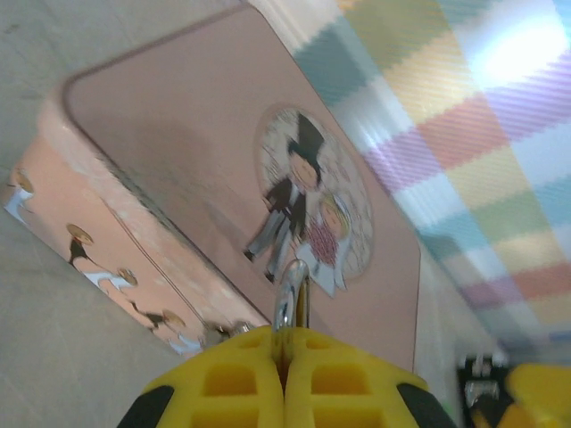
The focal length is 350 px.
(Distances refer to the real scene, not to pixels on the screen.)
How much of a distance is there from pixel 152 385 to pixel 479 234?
62.1cm

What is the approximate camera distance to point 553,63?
1.269 feet

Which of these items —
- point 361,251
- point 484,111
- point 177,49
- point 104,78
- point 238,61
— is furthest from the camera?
point 484,111

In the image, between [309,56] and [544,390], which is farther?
[309,56]

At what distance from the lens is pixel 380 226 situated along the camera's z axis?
0.26 m

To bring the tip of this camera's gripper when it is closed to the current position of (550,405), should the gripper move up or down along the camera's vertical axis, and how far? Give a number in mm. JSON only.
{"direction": "down", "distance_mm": 53}

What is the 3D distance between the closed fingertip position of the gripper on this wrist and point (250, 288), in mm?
56

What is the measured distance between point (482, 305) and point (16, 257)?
76.4cm

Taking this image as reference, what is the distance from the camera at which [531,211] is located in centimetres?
52.2

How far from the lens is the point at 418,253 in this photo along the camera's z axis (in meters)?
0.30

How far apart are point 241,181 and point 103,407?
0.13 meters

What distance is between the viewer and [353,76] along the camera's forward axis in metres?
0.45

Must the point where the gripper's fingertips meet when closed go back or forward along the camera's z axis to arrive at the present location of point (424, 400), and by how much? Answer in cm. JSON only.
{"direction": "back", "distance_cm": 3.5}

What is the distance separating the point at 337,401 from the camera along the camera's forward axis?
59 millimetres

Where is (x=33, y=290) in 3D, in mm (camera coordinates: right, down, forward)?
(-115, 35, 162)

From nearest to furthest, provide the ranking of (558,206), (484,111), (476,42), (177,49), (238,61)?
1. (177,49)
2. (238,61)
3. (476,42)
4. (484,111)
5. (558,206)

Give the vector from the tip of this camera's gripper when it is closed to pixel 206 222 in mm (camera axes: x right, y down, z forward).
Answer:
(-31, -32, 49)

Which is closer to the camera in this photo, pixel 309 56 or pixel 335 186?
pixel 335 186

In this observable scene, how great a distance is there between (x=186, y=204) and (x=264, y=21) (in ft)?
0.54

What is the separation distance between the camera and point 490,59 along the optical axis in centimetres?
39.9

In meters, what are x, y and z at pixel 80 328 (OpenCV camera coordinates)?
(-0.098, 0.056, 0.171)

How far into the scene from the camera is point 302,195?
0.20 m

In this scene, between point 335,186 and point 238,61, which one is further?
point 335,186

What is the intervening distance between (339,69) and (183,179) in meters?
0.37

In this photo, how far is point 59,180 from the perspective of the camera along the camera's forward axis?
5.24 inches

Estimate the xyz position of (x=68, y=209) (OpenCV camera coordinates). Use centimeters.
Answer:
(-8.8, -0.2, 14.5)

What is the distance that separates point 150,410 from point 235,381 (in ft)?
0.07
